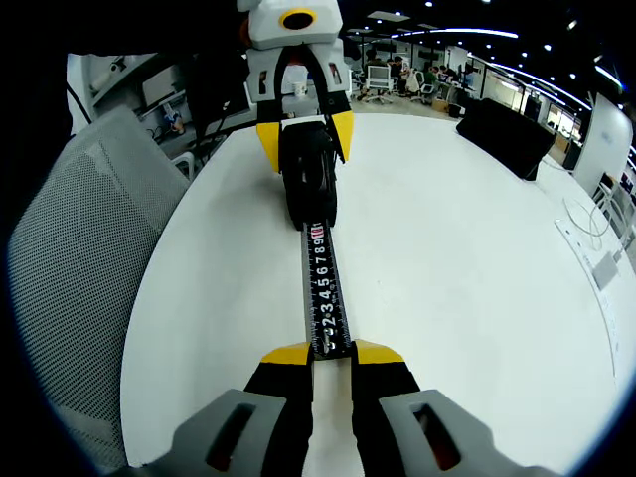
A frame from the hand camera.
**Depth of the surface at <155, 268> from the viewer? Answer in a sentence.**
Measured from the camera, the surface at <155, 268> is 17.3 centimeters away.

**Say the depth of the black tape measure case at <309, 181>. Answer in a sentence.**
From the lens, the black tape measure case at <309, 181> is about 15.9 centimeters away.

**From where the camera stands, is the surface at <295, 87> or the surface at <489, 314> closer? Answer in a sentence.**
Of the surface at <295, 87> and the surface at <489, 314>, nearest the camera position is the surface at <489, 314>.

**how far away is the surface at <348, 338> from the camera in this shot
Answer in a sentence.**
In camera coordinates, the surface at <348, 338> has a depth of 12.0 centimeters.

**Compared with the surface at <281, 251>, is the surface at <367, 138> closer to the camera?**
No.

